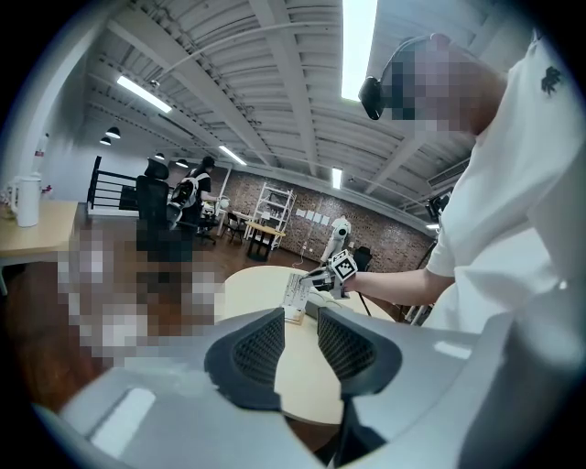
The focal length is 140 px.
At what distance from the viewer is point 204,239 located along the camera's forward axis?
9.727 feet

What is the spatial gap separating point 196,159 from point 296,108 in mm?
5952

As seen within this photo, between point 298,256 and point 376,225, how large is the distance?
2.753 m

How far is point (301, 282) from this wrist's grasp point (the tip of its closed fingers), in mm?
368

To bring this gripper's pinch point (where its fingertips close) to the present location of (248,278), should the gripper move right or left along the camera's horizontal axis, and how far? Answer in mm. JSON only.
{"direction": "left", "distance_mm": 270}

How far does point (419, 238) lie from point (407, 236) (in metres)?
0.480

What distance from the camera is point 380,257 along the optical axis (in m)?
4.097

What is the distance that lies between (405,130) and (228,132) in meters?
4.315

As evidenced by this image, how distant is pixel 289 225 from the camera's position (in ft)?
15.065

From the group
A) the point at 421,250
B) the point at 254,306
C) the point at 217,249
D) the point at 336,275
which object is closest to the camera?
the point at 336,275

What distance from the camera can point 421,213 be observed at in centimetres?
330.4

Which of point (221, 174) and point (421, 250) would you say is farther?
point (221, 174)

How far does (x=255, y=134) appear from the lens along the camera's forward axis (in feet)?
9.636

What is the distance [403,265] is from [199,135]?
8.085 m

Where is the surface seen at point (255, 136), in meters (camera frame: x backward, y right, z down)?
(-2.970, -1.041, -2.573)

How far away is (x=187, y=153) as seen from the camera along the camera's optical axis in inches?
194.88

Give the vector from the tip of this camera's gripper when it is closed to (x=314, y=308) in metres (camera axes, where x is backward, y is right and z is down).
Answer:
(-0.436, 0.070, 0.247)

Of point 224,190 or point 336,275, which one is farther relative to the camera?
point 224,190

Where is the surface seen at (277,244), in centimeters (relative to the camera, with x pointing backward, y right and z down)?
(-452.2, -60.1, 22.3)

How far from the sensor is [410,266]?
12.600 ft

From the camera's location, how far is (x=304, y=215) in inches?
176.76

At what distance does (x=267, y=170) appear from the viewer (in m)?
4.611

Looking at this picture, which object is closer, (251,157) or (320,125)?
(320,125)

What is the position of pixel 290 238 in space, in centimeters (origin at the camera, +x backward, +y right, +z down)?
(-460.9, -18.1, 4.2)

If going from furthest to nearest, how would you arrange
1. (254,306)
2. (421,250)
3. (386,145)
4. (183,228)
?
(421,250) → (386,145) → (183,228) → (254,306)

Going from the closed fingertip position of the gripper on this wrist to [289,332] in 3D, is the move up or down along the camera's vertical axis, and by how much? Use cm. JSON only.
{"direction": "down", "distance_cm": 28.3}

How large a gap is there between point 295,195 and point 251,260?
2.677 m
